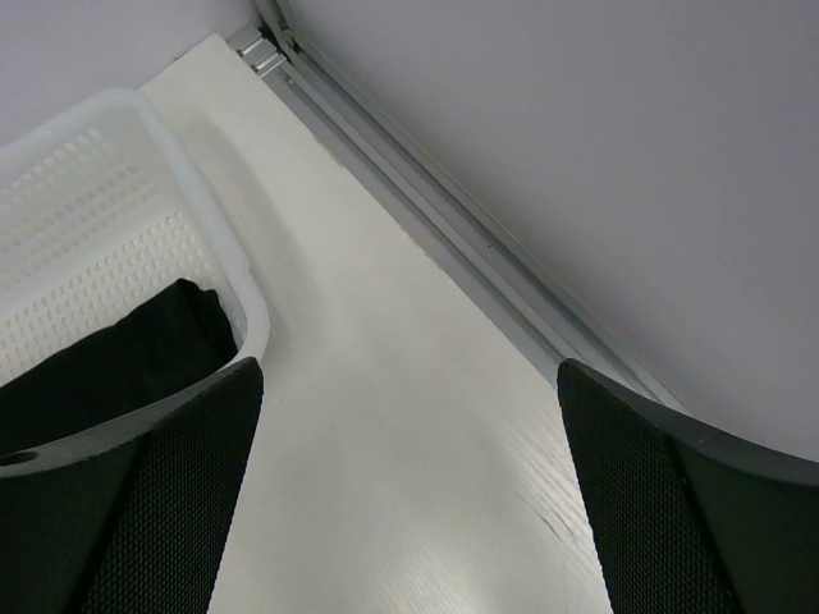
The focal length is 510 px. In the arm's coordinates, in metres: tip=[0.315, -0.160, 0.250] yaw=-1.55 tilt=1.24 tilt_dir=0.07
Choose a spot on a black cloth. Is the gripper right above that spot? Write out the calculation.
Black cloth: pixel (172, 342)
Where the gripper would land: (466, 438)
Error right in the image ≈ -0.228 m
Error up in the image ≈ 0.075 m
Image right, in the arm's axes = (cos(yaw), sin(yaw)) = (cos(-1.55), sin(-1.55)) = (0.021, -1.000)
Image up, in the arm's axes = (-sin(yaw), cos(yaw)) = (1.000, 0.021)
Move = error right × image right + error up × image up = -0.228 × (0.021, -1.000) + 0.075 × (1.000, 0.021) = (0.070, 0.230) m
Target = tip + move = (0.315, -0.160) + (0.070, 0.230) = (0.385, 0.070) m
Distance to move = √(0.070² + 0.230²) = 0.240 m
Lined up (within 0.02 m)? 0.240 ≥ 0.02, so no
